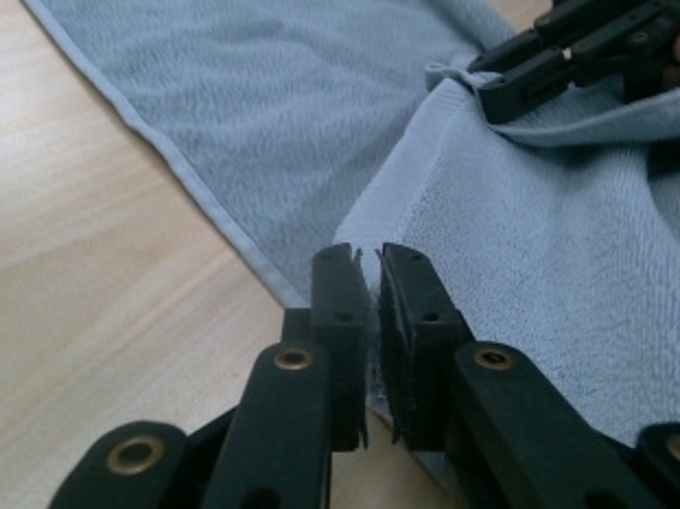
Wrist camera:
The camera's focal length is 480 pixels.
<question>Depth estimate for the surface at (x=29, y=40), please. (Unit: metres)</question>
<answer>Relative to the camera, the surface at (x=29, y=40) sits at a depth of 0.215 m.</answer>
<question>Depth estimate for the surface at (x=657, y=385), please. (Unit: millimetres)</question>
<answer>The camera is separated from the surface at (x=657, y=385) by 139 mm.</answer>
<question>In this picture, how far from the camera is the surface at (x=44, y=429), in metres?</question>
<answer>Measured from the camera, the surface at (x=44, y=429) is 0.121 m away.</answer>
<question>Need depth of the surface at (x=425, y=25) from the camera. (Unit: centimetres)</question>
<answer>The distance from the camera to the surface at (x=425, y=25) is 31.9 cm.</answer>
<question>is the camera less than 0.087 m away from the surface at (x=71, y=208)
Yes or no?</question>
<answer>no</answer>
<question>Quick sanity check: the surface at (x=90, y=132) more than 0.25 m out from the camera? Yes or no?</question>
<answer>no</answer>
